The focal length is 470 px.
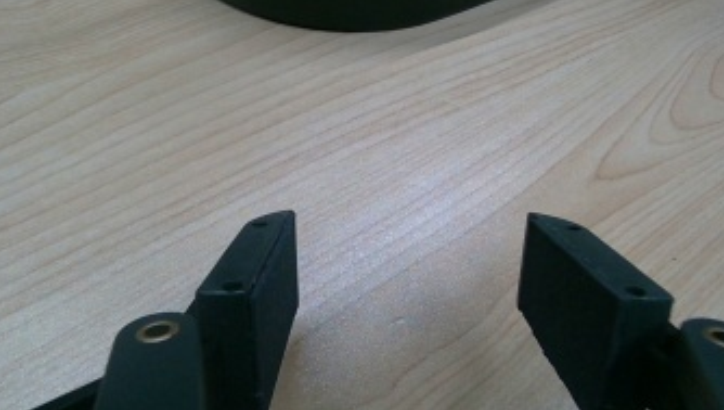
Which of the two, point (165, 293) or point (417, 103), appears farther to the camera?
point (417, 103)

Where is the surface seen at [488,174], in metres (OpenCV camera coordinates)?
(0.040, -0.009, 0.148)

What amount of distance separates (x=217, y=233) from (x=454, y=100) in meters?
0.093

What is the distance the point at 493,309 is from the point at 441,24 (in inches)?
4.90

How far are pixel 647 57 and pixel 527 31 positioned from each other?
0.050m

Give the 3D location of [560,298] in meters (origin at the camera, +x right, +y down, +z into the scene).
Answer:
(0.035, 0.017, 0.083)

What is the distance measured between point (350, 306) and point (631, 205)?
95mm

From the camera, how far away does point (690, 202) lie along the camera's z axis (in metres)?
0.148

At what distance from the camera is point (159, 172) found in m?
0.137

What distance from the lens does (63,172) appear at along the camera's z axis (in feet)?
0.441

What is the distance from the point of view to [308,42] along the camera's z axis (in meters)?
0.179

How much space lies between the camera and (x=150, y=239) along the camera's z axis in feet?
0.406

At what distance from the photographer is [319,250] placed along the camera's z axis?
0.414 ft

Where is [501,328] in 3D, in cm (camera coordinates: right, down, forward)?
(3.5, 3.1, 11.7)

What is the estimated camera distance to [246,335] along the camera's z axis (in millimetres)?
68

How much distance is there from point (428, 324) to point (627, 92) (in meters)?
0.128

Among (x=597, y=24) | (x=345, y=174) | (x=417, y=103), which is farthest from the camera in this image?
(x=597, y=24)

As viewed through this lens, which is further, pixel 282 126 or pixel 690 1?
pixel 690 1

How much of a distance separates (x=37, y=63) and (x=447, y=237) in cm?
14.8

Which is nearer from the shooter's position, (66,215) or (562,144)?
(66,215)

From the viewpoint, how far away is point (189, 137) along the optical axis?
0.480ft

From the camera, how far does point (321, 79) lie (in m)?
0.168

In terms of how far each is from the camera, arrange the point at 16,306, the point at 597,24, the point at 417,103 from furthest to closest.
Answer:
the point at 597,24 > the point at 417,103 > the point at 16,306
